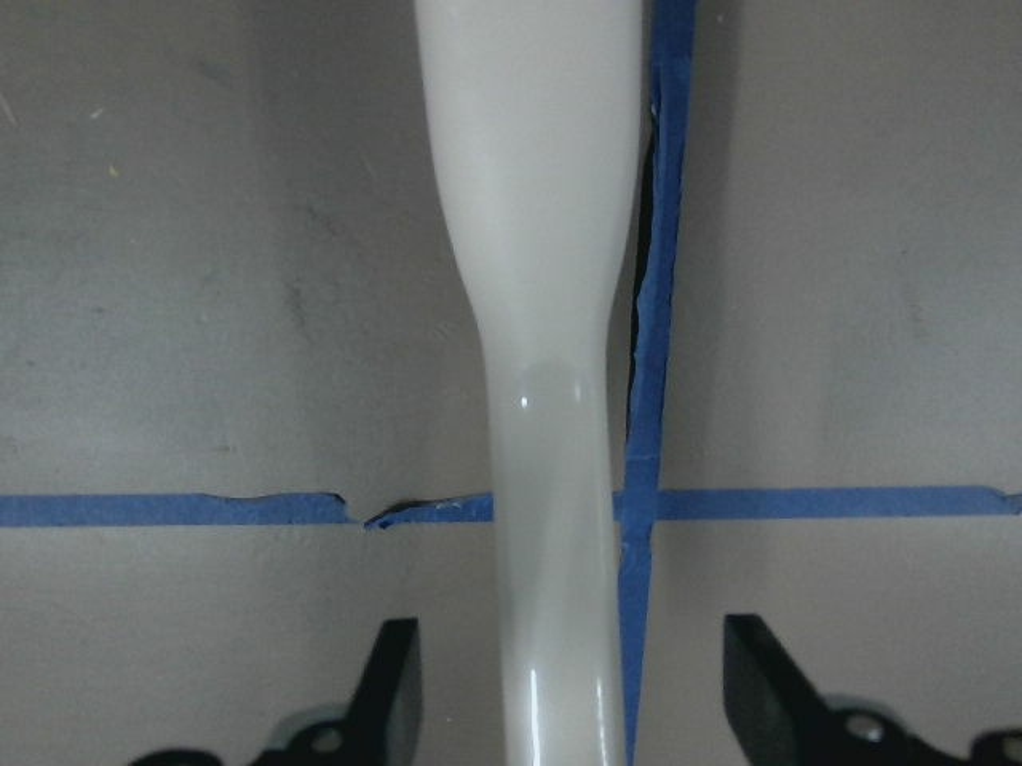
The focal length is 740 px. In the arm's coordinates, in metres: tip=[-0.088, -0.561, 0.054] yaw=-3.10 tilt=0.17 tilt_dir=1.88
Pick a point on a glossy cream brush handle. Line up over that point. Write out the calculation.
Glossy cream brush handle: pixel (530, 78)
Going straight down, the gripper lands at: (569, 652)
Error right in the picture: about -0.006 m
Error up in the picture: about 0.114 m
Picture right, in the arm's axes = (cos(yaw), sin(yaw)) = (cos(-3.10), sin(-3.10)) = (-0.999, -0.042)
Picture up, in the arm's axes = (-sin(yaw), cos(yaw)) = (0.042, -0.999)
Move = error right * picture right + error up * picture up = -0.006 * (-0.999, -0.042) + 0.114 * (0.042, -0.999) = (0.011, -0.114) m
New position = tip + move = (-0.088, -0.561) + (0.011, -0.114) = (-0.077, -0.675) m
Distance to move = sqrt(0.011^2 + (-0.114)^2) = 0.115 m
Lined up before moving (within 0.02 m)? 0.115 >= 0.02, so no
